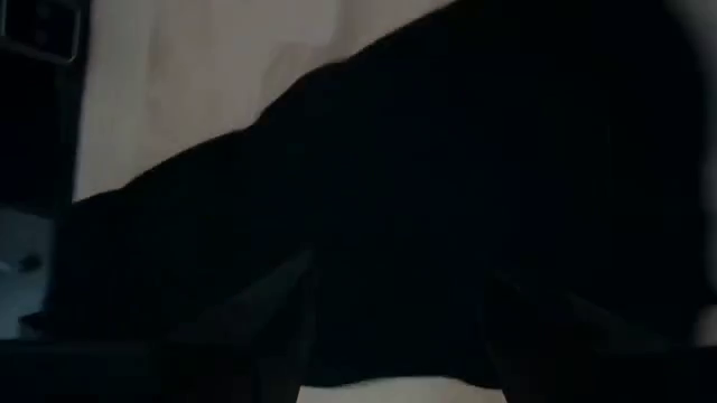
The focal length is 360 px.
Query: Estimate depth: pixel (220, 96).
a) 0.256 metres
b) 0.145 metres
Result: a
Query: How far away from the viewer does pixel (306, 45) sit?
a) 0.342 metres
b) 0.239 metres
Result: b
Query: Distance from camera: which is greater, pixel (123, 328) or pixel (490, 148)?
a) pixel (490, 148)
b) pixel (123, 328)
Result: b
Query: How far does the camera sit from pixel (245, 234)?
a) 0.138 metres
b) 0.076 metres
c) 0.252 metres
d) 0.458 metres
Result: c
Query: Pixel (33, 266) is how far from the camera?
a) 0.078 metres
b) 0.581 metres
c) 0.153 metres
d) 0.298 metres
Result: d
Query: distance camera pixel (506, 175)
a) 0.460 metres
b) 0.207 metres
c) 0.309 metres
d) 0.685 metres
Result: b
